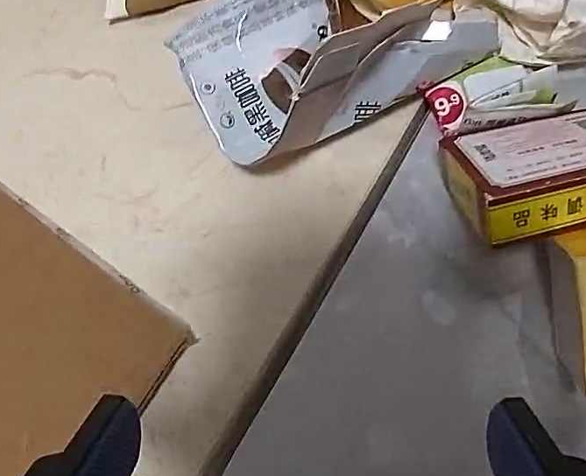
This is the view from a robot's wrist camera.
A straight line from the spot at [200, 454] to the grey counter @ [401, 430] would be 9 cm long.
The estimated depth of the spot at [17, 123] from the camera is 35 cm.
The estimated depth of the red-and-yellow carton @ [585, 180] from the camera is 19 cm.
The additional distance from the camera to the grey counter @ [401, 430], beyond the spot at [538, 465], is 13 cm.
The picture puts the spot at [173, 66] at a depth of 34 cm.
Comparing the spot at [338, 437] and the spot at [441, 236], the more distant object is the spot at [441, 236].
